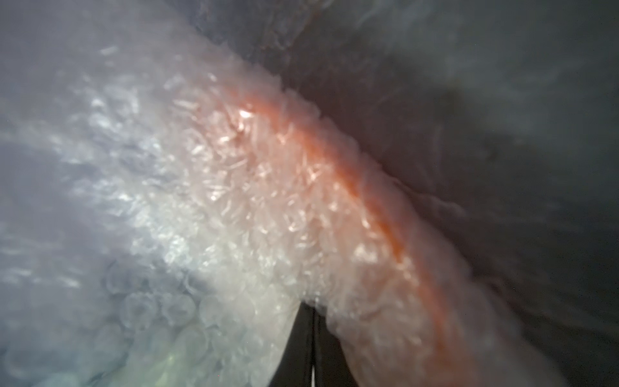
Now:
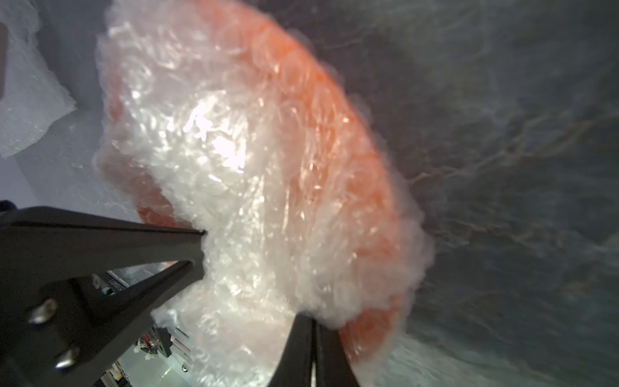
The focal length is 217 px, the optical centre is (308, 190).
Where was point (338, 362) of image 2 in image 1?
on the gripper
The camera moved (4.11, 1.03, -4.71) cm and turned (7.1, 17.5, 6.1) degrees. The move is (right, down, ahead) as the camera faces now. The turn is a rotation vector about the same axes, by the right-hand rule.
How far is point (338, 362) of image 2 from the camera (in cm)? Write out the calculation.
Match in image 1: it moves with the camera, so can't triangulate
Estimated depth: about 6.2 cm
